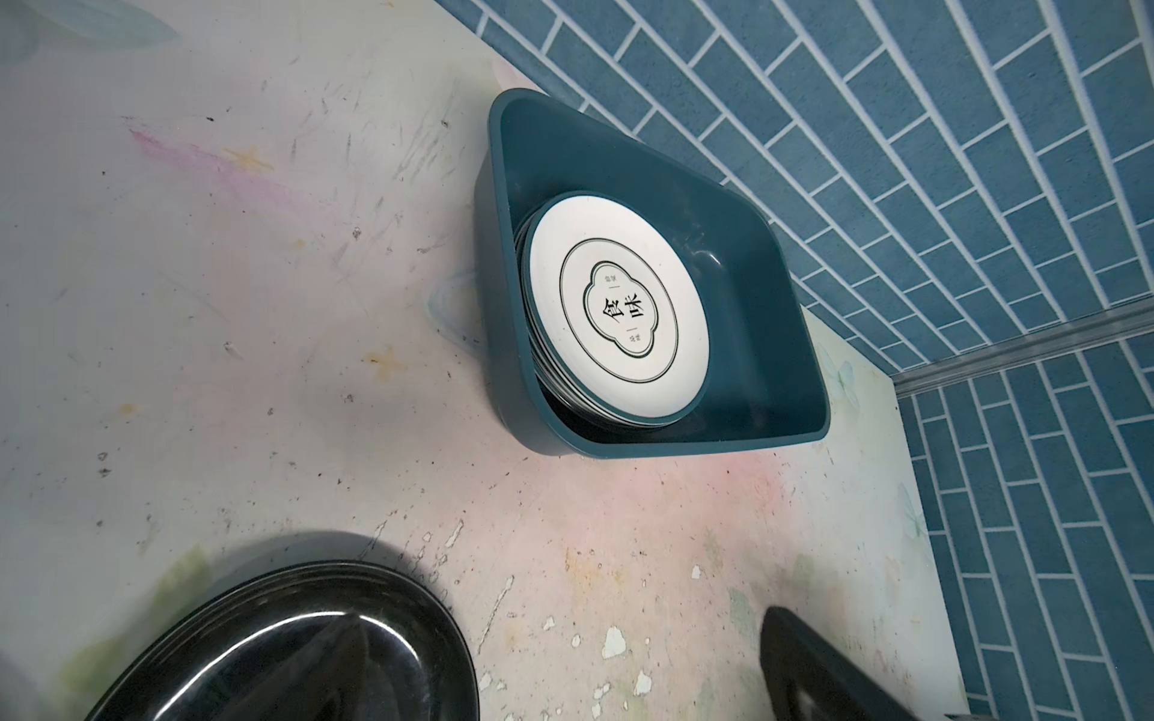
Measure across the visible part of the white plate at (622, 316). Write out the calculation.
True size ≈ 17.0 cm
Edges: (572, 196), (659, 418)
Apparent size = sqrt((659 - 572)^2 + (418 - 196)^2) = 238 px
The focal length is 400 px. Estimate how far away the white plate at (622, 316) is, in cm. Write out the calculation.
Depth = focal length * true size / apparent size = 400 * 17.0 / 238 = 28.6 cm
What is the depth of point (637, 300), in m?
0.320
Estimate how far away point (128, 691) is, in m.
0.145
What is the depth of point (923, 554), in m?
0.611
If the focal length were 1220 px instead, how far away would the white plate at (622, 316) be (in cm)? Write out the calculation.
Depth = focal length * true size / apparent size = 1220 * 17.0 / 238 = 87.1 cm
